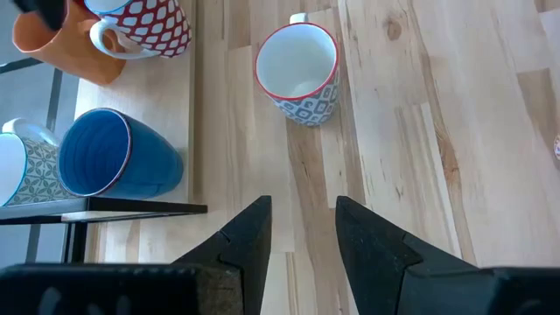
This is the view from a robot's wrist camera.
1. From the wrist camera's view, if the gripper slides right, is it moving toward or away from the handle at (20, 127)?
Away from.
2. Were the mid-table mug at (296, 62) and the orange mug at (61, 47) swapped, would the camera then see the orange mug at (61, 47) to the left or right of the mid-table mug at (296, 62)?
Right.
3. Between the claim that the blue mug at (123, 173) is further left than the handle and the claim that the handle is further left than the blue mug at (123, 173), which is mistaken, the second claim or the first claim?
The first claim.
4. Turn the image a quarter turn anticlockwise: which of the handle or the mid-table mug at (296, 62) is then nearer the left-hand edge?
The mid-table mug.
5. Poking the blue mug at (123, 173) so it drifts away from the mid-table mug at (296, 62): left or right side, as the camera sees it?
Right.
